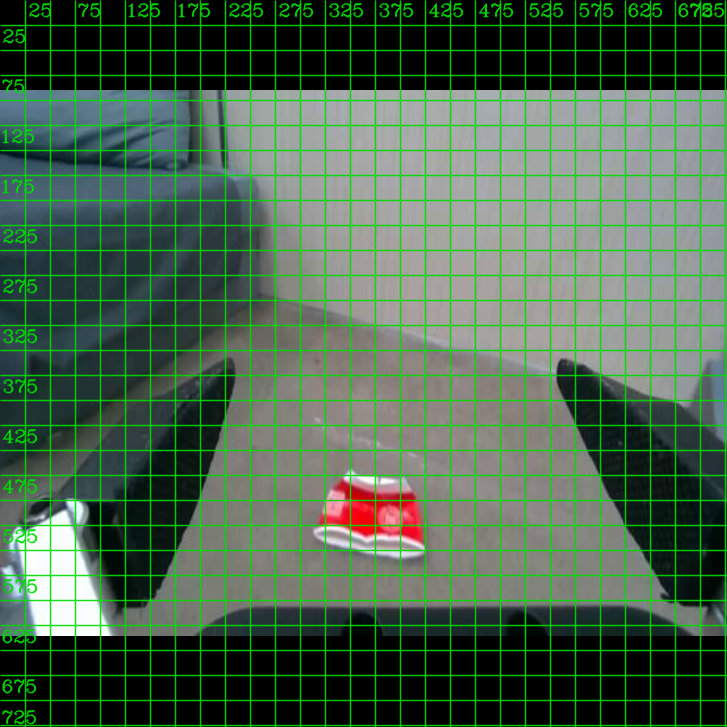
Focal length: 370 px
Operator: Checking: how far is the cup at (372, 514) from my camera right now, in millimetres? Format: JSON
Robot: {"value_mm": 585}
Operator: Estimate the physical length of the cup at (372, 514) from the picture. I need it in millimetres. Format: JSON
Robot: {"value_mm": 157}
